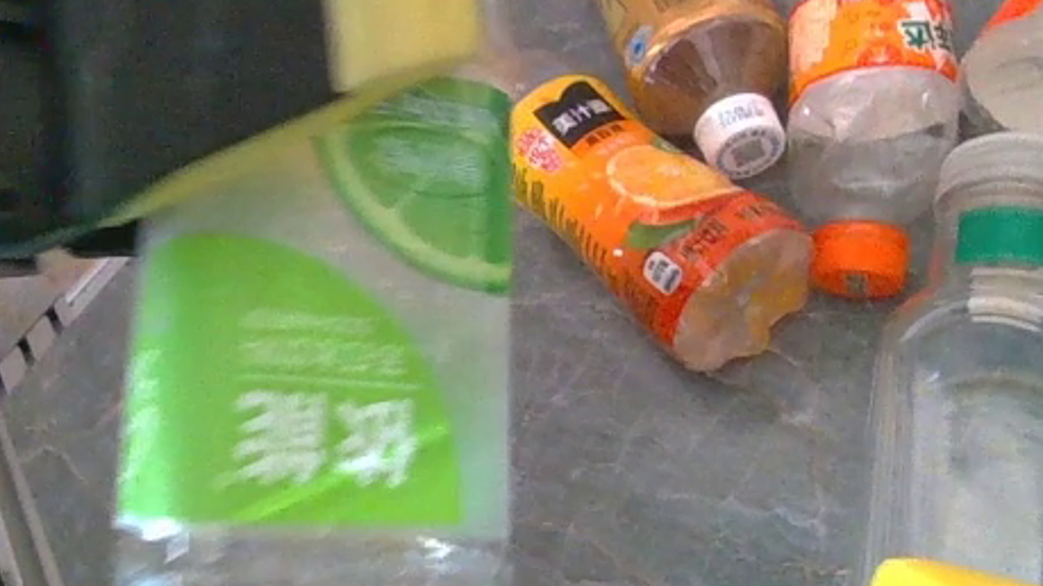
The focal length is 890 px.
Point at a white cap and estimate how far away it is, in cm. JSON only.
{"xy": [737, 132], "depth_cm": 32.7}
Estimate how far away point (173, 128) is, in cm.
10.8
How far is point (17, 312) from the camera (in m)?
0.661
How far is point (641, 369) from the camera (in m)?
0.350
